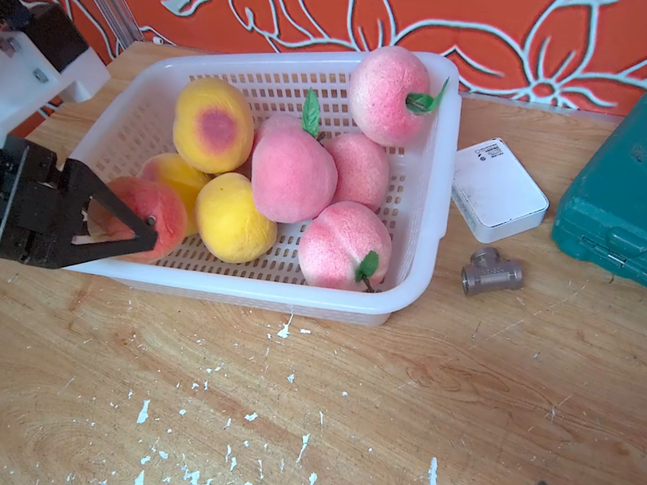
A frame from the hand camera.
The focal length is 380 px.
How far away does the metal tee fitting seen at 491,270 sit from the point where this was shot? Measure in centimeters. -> 33.0 cm
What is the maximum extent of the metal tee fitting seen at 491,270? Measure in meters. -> 0.052 m
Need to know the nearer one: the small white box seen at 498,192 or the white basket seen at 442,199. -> the white basket
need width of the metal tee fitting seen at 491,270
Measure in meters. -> 0.037 m
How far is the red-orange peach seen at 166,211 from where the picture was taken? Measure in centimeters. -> 31.4 cm
